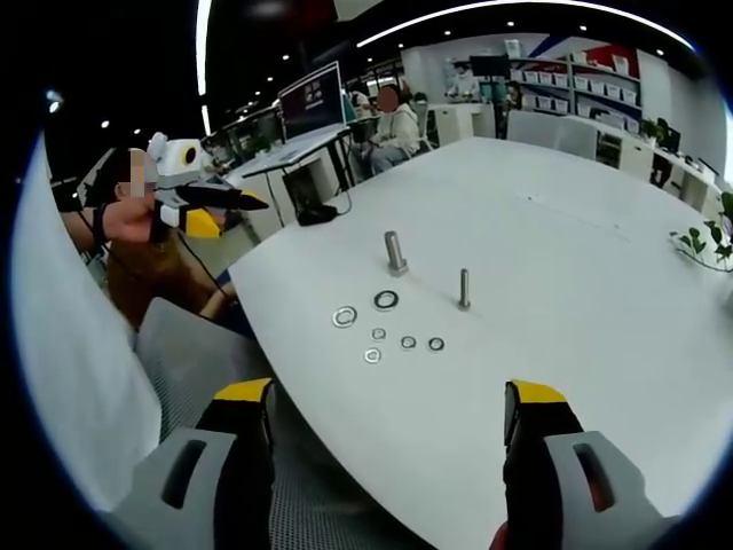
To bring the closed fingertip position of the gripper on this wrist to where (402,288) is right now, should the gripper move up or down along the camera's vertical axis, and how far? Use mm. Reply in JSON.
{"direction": "up", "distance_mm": 49}

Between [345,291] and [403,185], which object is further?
[403,185]

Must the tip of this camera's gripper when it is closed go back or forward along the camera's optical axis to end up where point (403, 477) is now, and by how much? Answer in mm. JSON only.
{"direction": "forward", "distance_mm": 43}

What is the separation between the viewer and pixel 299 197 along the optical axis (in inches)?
93.06

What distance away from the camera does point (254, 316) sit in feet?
1.260

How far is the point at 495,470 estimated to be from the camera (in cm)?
14.9

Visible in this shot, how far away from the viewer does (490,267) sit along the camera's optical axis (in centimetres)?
33.6

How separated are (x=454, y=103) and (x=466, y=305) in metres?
4.239

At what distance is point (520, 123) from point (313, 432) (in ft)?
4.169

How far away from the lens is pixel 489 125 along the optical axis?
2712mm

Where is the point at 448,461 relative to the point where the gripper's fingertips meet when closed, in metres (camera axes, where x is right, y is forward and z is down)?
(0.063, 0.045, 0.106)

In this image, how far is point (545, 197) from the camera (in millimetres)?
447

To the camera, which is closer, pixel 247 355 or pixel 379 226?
pixel 247 355

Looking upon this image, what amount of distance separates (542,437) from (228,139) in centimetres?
516.9

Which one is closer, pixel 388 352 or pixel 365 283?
pixel 388 352

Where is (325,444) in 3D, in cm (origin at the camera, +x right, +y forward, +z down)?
(-5.1, 20.9, 17.2)

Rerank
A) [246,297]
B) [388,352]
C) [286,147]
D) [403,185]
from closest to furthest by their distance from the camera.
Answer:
[388,352] → [246,297] → [403,185] → [286,147]

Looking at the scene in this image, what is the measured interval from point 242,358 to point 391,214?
41.2 centimetres

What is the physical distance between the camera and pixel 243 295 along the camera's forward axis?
0.441 meters

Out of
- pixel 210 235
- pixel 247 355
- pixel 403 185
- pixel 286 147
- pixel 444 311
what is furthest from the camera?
pixel 286 147

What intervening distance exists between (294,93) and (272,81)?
4550 millimetres

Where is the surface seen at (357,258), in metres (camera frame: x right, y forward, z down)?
(-0.031, 0.433, -0.037)

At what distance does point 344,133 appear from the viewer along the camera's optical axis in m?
0.645

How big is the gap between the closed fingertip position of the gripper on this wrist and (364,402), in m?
0.133

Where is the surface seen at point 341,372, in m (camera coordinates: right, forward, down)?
(-0.039, 0.272, 0.111)

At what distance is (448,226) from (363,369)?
1.010 ft

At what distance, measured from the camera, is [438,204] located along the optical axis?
1.689 feet
